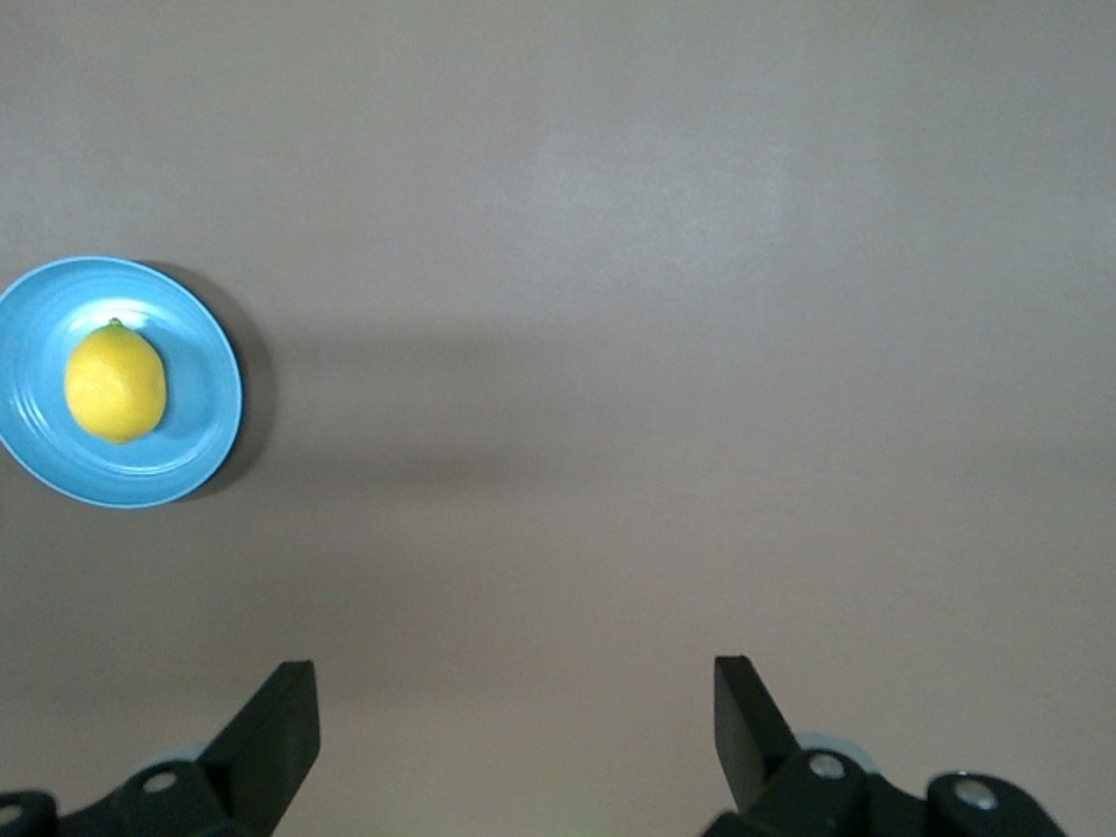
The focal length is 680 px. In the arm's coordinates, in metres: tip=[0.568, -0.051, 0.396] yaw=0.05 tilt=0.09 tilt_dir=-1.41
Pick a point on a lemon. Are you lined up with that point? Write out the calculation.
Lemon: at (114, 370)
Going straight down, the gripper lands at: (538, 393)
Error right in the image ≈ -0.301 m
Error up in the image ≈ 0.033 m
Image right, in the arm's axes = (cos(yaw), sin(yaw)) = (cos(0.05), sin(0.05)) = (0.999, 0.050)
Image up, in the arm's axes = (-sin(yaw), cos(yaw)) = (-0.050, 0.999)
Move = error right × image right + error up × image up = -0.301 × (0.999, 0.050) + 0.033 × (-0.050, 0.999) = (-0.302, 0.018) m
New position = tip + move = (0.568, -0.051) + (-0.302, 0.018) = (0.266, -0.033) m
Distance to move = √((-0.302)² + 0.018²) = 0.303 m
Lined up (within 0.02 m)? 0.303 ≥ 0.02, so no
